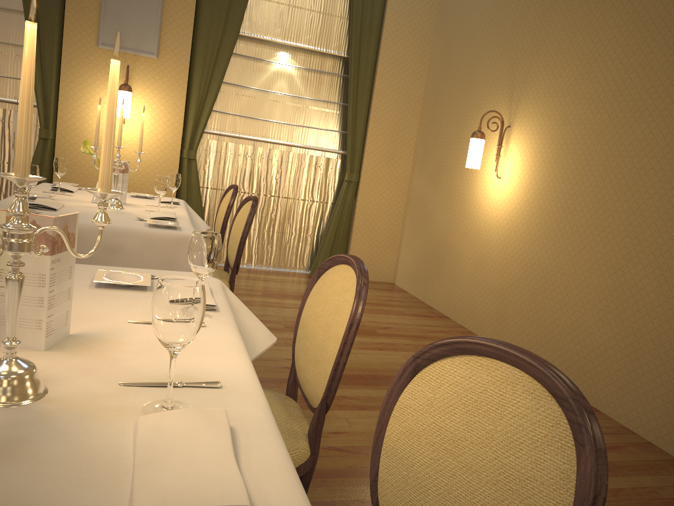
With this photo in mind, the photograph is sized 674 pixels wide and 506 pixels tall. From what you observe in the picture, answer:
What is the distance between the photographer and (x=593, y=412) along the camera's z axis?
2.82 feet

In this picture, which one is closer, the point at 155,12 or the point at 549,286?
the point at 549,286

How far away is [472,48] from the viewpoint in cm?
529

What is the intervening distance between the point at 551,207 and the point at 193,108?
134 inches

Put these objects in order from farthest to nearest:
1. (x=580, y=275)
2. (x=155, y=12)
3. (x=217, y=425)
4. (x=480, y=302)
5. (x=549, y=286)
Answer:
(x=155, y=12)
(x=480, y=302)
(x=549, y=286)
(x=580, y=275)
(x=217, y=425)

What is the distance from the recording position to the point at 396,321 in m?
4.82

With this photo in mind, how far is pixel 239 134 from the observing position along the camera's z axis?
5.88 metres

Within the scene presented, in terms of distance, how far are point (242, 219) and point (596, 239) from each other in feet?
7.13

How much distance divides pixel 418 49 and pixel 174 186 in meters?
3.35

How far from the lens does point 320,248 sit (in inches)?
246

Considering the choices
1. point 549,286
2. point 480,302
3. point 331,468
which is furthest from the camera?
point 480,302

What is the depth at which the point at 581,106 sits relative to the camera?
152 inches

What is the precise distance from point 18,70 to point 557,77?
15.1 ft

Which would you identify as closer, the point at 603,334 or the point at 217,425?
the point at 217,425

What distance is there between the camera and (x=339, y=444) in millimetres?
2574

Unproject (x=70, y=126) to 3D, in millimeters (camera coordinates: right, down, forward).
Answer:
(-2399, -1136, 5259)

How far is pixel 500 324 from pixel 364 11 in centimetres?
341

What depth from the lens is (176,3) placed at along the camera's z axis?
5323 millimetres

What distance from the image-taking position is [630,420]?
3247 millimetres

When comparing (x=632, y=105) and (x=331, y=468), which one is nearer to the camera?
(x=331, y=468)

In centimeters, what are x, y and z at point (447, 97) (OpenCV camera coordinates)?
(107, -151, 565)

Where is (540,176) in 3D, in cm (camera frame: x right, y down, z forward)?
(146, -55, 420)

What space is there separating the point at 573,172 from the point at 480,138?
2.81 feet
